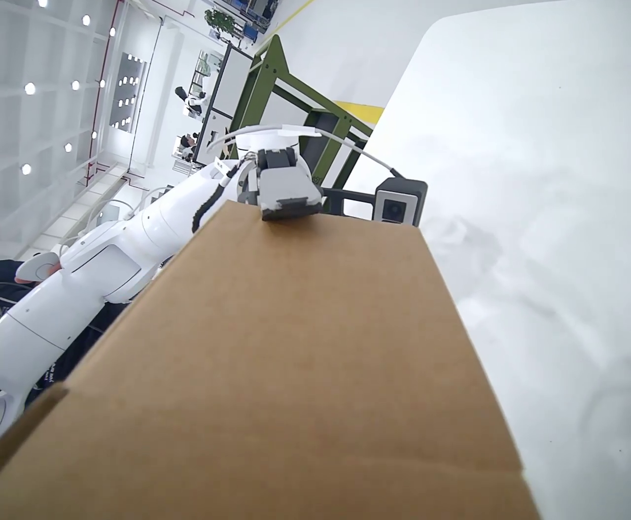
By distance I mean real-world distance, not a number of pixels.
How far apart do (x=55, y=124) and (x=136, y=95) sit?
168.5 cm

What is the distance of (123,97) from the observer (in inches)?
194.53

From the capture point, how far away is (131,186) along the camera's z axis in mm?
5181

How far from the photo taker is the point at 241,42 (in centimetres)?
472.6

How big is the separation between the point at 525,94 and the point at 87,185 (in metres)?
7.23

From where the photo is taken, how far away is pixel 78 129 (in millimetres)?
4731

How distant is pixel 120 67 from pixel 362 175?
707.7 centimetres

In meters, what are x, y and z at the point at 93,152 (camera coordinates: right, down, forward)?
(-4.721, -2.303, 5.095)

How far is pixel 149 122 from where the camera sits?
5123 millimetres

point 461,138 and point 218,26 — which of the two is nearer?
point 461,138

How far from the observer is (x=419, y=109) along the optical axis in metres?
0.36

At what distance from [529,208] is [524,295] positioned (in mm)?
86

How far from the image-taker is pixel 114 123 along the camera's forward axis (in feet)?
16.58

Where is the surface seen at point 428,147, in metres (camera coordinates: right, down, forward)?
(0.183, -0.156, 0.332)

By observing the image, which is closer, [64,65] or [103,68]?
[64,65]

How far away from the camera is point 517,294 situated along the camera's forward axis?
0.21 m

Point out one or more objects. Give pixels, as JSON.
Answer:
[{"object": "carton", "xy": [297, 355]}]

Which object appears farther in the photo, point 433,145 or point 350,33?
point 350,33
